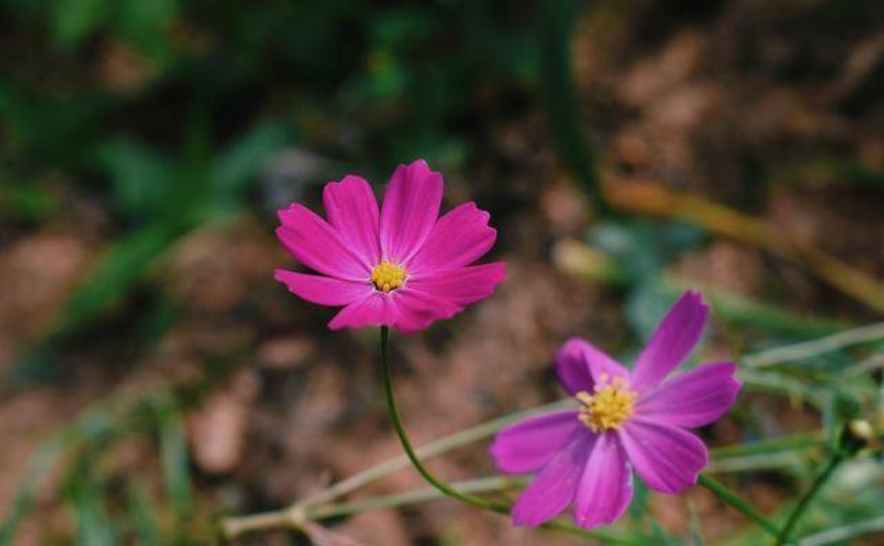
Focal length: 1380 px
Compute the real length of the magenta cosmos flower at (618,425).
6.5 centimetres.
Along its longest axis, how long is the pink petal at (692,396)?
2.6 centimetres.
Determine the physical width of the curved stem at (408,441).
0.2 centimetres.
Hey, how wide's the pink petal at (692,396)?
1.3 centimetres.
